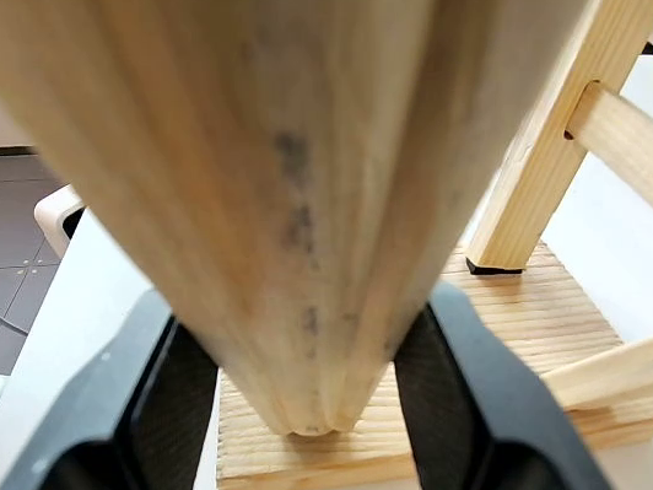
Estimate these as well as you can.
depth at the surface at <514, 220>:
0.230 m
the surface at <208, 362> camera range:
0.080 m
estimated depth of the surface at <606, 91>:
0.184 m
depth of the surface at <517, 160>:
0.214 m
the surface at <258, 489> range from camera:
0.172 m
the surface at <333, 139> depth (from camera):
0.040 m
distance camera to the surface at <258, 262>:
0.053 m
